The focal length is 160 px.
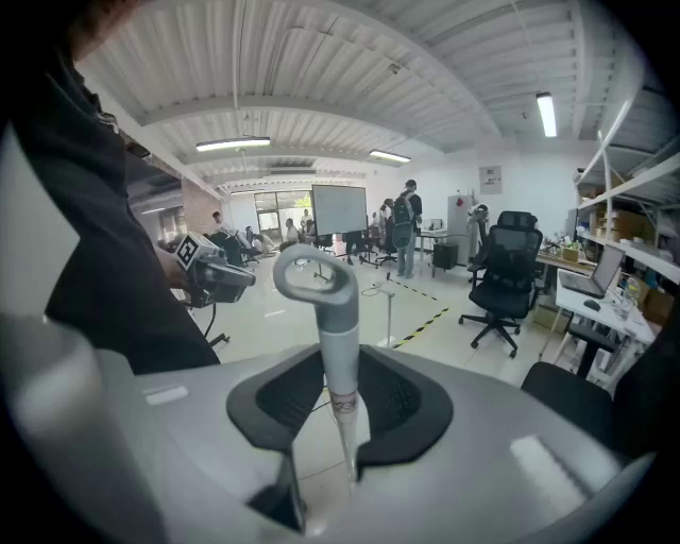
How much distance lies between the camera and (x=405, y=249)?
2730mm

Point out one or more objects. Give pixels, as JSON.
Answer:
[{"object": "grey-and-white broom handle", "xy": [324, 319]}]

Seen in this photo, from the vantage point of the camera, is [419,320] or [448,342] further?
[419,320]

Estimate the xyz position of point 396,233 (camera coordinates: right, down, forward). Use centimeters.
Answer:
(95.9, -61.4, 271.2)

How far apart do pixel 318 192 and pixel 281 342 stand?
2.405 m

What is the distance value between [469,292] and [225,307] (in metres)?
3.753

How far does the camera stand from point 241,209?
4.929m

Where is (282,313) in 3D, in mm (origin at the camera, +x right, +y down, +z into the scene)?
(-788, 602, 1986)

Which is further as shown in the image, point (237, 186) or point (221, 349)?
point (237, 186)

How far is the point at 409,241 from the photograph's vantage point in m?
2.596

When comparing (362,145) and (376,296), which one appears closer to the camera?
(376,296)

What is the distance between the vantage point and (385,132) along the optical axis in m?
2.776

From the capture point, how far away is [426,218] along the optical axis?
4.076 meters

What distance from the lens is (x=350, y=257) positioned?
4.147m

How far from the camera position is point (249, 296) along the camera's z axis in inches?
100.07

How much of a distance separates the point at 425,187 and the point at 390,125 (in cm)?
210.5

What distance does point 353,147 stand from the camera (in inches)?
140.20

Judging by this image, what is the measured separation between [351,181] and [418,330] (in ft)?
18.004
